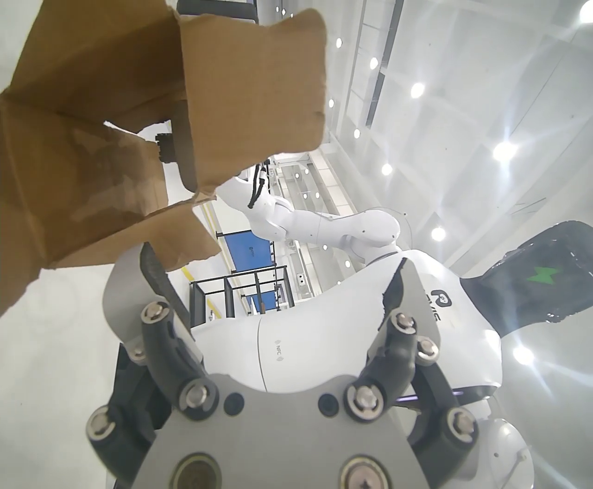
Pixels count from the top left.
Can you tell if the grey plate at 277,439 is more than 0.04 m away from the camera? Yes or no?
Yes
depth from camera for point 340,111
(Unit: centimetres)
582.2 cm
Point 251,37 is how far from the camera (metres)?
0.064 m
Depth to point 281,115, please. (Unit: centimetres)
6.9 cm
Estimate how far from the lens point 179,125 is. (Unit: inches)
5.4 in
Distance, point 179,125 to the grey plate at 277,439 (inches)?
6.5 in
